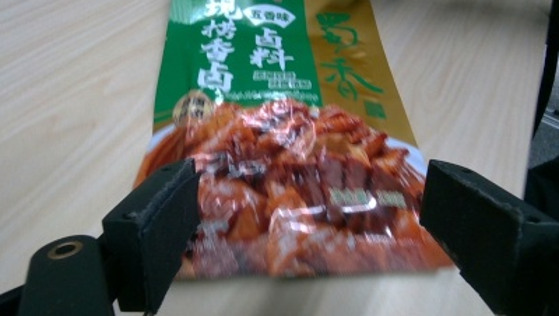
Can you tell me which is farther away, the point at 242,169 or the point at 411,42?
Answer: the point at 411,42
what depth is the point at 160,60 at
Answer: approximately 0.211 m
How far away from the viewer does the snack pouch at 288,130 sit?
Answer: approximately 0.173 m
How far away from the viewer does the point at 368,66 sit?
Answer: approximately 0.220 m
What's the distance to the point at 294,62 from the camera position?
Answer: approximately 0.208 m
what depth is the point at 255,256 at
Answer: approximately 0.137 m
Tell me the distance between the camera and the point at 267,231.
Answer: approximately 0.142 m
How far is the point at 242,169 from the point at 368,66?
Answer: approximately 0.128 m
